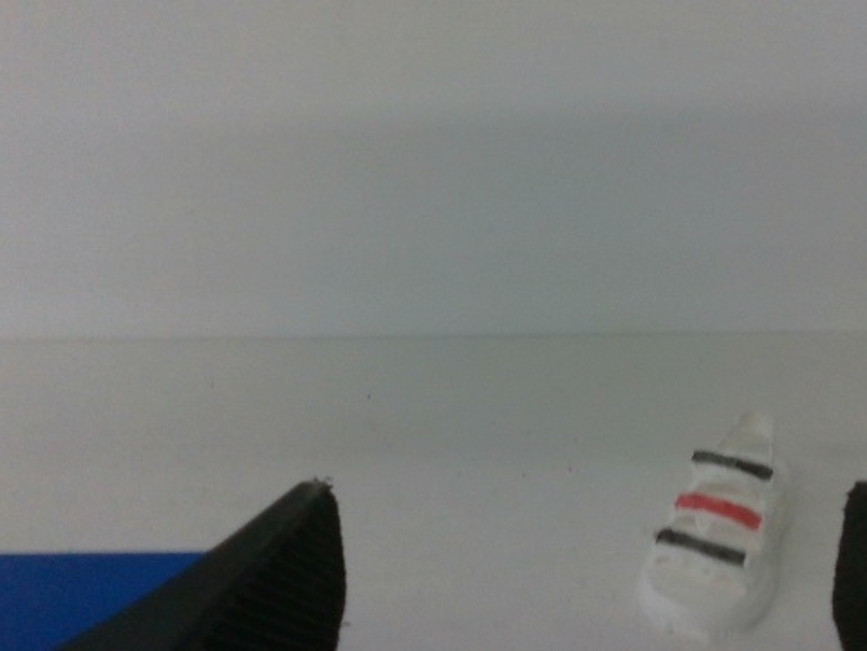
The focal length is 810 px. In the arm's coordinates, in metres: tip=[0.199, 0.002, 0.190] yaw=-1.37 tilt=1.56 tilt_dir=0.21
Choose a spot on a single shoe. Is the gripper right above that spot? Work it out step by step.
Single shoe: pixel (717, 541)
Spot straight below the gripper: below the picture
Gap right in the picture ≈ 0.058 m
Gap up in the picture ≈ 0.201 m
Picture right, in the arm's axes = (cos(yaw), sin(yaw)) = (cos(-1.37), sin(-1.37)) = (0.199, -0.980)
Picture up, in the arm's axes = (-sin(yaw), cos(yaw)) = (0.980, 0.199)
Move = gap right × picture right + gap up × picture up = 0.058 × (0.199, -0.980) + 0.201 × (0.980, 0.199) = (0.209, -0.017) m
Target = tip + move = (0.199, 0.002) + (0.209, -0.017) = (0.408, -0.015) m
Length of the move = √(0.209² + (-0.017)²) = 0.210 m
Lined up (within 0.02 m)? 0.210 ≥ 0.02, so no
